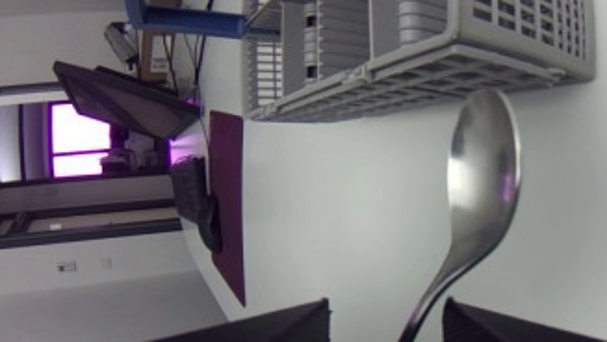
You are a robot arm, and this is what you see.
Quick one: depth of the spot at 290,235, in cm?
Approximately 54.6 cm
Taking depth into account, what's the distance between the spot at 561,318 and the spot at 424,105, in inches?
Approximately 7.1 in
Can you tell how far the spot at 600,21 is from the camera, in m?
Approximately 0.173 m
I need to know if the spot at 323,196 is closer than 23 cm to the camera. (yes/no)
No
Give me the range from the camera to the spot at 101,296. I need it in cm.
Approximately 264.6 cm
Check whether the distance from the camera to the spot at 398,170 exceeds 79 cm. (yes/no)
No
